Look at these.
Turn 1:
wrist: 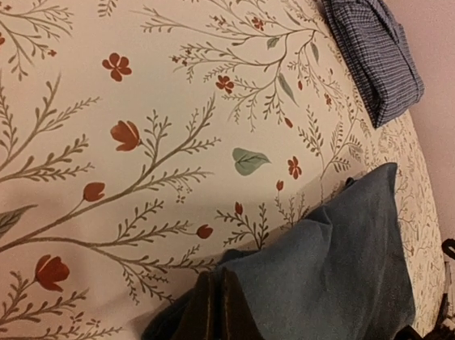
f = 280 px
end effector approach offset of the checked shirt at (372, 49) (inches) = 10.8
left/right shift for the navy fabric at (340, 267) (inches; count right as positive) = 3.5
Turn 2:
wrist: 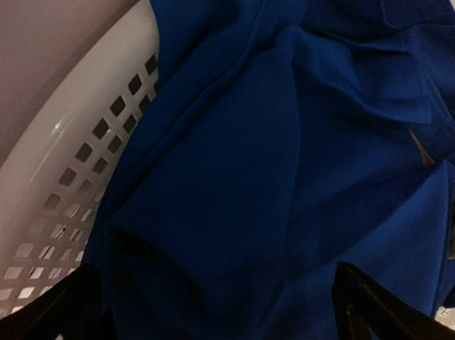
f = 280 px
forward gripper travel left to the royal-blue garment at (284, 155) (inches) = 1.4
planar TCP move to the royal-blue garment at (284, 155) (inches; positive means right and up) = [1.1, 1.4]
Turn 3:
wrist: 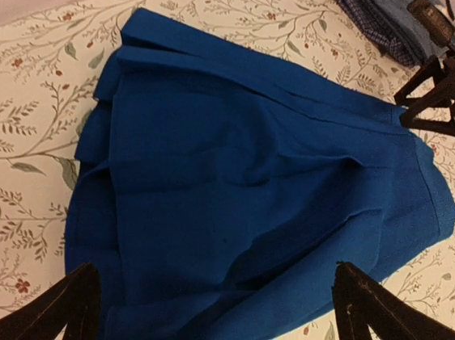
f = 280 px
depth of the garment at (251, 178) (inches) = 8.7
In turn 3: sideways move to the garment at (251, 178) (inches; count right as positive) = 1.1
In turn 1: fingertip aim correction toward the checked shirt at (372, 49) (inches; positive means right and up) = [8.2, 2.5]
